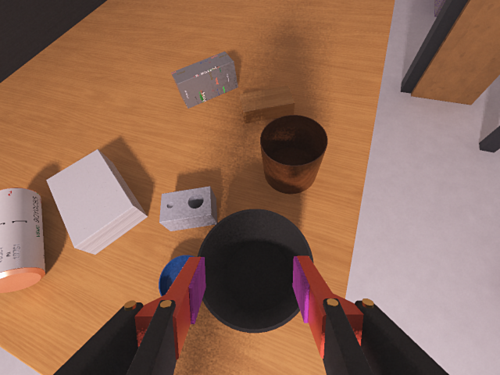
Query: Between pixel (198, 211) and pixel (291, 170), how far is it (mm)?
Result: 125
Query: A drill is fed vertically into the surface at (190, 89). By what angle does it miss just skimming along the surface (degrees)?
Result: 0
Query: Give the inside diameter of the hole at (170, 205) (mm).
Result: 9
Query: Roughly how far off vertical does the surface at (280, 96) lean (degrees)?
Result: 90
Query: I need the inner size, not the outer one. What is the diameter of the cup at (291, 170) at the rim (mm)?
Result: 80
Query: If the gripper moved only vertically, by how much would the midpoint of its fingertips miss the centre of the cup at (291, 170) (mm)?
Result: 171
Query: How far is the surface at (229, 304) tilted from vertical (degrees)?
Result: 12
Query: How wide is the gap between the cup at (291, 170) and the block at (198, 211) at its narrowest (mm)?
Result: 77
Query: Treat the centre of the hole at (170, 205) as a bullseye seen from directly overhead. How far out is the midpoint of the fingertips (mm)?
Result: 151
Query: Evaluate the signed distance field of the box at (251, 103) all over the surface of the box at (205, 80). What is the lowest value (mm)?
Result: 51
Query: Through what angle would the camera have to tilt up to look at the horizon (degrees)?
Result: 60
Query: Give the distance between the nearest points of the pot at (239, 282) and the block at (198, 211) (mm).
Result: 38
